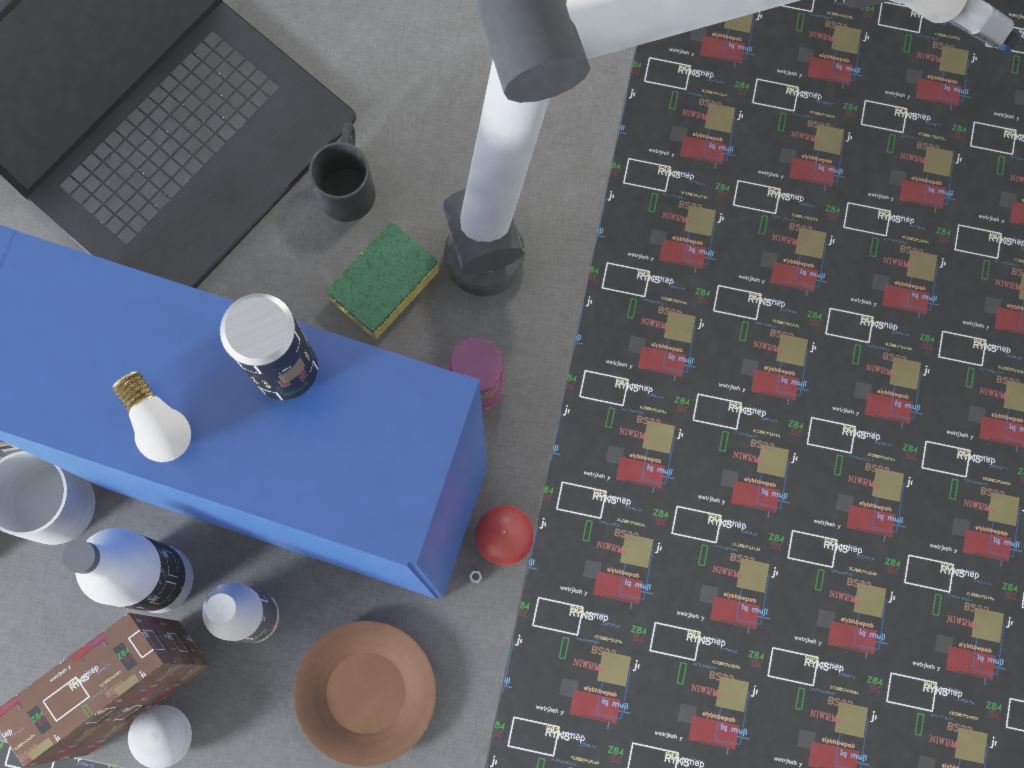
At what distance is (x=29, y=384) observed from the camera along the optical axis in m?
1.104

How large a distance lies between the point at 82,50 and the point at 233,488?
721 millimetres

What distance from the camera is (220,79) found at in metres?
1.658

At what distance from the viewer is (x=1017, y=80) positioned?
251.0 centimetres

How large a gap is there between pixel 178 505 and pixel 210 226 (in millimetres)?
396

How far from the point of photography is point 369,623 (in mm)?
1519

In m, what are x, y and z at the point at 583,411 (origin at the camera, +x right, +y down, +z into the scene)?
(0.124, 0.048, 2.379)

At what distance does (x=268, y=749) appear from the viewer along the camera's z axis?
150.9cm

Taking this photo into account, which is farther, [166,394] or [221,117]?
[221,117]

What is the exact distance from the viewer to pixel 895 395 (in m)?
2.387

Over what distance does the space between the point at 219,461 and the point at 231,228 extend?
1.937 feet

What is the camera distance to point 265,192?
162.9cm

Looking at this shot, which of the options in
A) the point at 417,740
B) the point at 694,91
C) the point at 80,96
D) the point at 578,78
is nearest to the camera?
the point at 578,78

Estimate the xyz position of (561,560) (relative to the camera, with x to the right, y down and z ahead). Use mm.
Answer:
(84, 299, 2326)

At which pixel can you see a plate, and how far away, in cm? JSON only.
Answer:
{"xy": [364, 693], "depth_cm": 151.8}

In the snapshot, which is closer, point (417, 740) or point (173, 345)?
point (173, 345)

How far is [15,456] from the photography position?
1.474 meters

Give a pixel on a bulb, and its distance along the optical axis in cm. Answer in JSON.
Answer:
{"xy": [152, 420], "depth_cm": 105.7}

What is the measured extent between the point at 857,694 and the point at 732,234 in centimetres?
82.0
